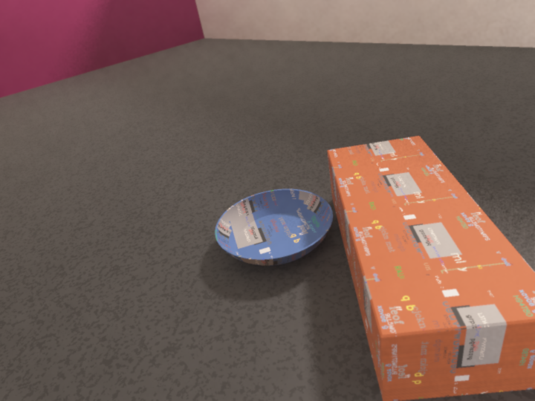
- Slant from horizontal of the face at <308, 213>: 43 deg
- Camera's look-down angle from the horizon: 31 deg
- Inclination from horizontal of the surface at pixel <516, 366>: 90 deg
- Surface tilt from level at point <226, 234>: 51 deg
